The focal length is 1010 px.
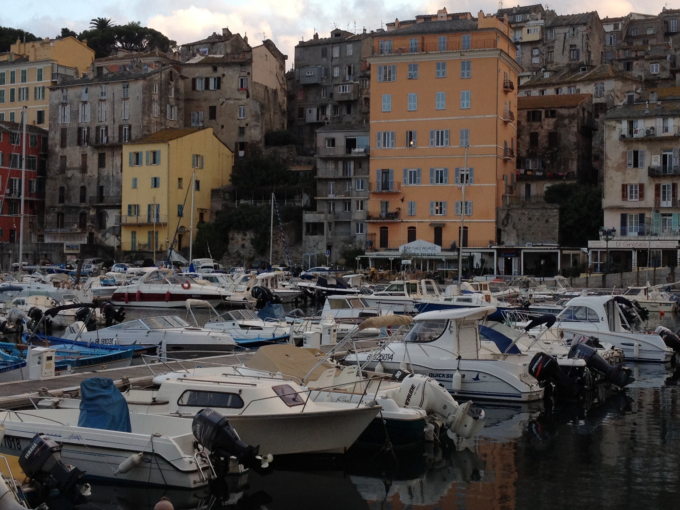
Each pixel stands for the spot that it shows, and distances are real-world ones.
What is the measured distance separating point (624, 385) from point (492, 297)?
58.2 ft

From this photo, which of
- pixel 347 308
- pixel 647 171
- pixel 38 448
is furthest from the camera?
pixel 647 171

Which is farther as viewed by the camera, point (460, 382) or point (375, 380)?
point (460, 382)

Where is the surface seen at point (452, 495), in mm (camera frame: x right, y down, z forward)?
(1912, 4085, 17153)

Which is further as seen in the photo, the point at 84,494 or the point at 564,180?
the point at 564,180

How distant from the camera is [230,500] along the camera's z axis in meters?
16.7

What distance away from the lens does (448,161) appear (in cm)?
7567

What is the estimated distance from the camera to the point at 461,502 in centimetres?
1666

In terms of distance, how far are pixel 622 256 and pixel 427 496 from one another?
5746 centimetres

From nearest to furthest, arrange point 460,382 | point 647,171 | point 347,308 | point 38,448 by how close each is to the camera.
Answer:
point 38,448 < point 460,382 < point 347,308 < point 647,171

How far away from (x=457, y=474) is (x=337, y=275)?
4881 cm

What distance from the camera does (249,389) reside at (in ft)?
60.9

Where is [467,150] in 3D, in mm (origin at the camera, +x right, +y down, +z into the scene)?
(9514, -7751, 74718)

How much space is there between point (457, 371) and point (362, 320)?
329 inches

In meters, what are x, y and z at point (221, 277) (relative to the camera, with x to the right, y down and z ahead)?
(-7.13, 1.37, 61.29)

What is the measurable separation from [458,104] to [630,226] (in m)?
15.5

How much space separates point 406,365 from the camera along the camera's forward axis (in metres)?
25.3

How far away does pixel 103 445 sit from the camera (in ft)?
56.0

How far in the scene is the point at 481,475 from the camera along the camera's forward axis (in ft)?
61.0

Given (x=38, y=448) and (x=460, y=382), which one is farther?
(x=460, y=382)

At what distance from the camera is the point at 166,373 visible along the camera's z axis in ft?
70.3

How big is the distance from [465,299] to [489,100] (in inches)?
1334

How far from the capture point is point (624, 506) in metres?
16.1
